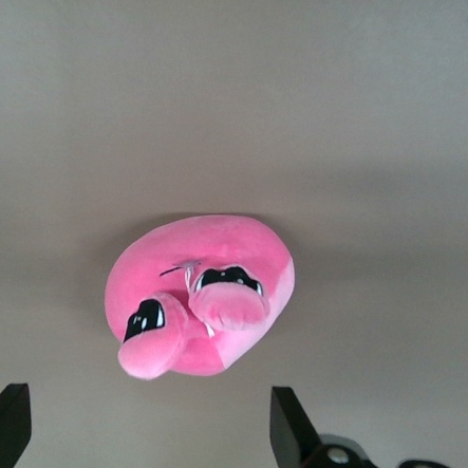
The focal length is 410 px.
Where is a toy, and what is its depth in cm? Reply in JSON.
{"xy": [197, 291], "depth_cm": 28.6}
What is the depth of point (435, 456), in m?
0.56
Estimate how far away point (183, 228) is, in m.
0.37
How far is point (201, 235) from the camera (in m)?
0.35
